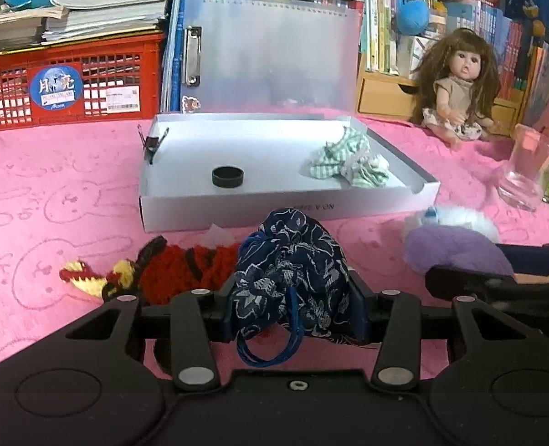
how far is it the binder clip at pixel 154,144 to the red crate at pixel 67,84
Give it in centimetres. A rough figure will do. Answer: 28 centimeters
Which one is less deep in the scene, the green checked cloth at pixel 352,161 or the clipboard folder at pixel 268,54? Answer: The green checked cloth
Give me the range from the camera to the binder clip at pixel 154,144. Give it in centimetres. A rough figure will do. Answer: 35 centimeters
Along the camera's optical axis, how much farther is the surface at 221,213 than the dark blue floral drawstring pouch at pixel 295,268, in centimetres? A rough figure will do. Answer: 16 centimeters
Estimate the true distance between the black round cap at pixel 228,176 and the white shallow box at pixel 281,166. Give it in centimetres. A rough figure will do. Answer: 7 centimeters
